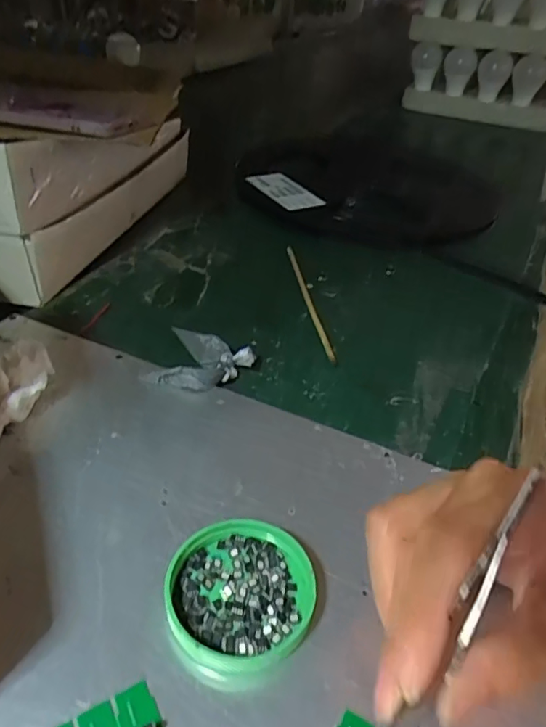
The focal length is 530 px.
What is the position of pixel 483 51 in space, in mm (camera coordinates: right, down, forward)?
(370, -549, 932)

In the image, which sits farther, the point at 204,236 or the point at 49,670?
the point at 204,236

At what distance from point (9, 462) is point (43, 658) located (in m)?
0.11

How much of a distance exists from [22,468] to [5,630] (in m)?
0.09

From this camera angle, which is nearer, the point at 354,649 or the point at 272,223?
the point at 354,649

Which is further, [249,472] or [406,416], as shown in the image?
[406,416]

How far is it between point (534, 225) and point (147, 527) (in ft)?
1.83

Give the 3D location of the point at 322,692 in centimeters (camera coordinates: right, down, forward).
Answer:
(2.0, 13.1, 21.1)

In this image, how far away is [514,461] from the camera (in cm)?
32.6

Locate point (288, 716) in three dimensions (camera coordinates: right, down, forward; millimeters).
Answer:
(6, 135, 203)

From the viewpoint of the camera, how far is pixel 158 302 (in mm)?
440

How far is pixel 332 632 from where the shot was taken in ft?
0.75

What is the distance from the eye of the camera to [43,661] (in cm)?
21.2

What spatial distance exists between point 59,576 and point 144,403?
11.7 cm

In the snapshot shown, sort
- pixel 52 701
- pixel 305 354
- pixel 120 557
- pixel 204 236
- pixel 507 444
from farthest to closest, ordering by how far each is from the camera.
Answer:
pixel 204 236, pixel 305 354, pixel 507 444, pixel 120 557, pixel 52 701

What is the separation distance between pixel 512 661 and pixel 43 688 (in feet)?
0.56

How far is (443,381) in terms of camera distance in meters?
0.38

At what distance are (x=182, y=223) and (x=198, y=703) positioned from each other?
1.481ft

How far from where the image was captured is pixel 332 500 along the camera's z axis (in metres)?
0.28

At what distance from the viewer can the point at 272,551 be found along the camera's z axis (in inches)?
9.94

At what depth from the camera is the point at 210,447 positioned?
0.31m

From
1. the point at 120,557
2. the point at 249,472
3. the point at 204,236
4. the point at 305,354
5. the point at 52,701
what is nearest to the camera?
the point at 52,701

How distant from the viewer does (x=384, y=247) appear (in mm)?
545
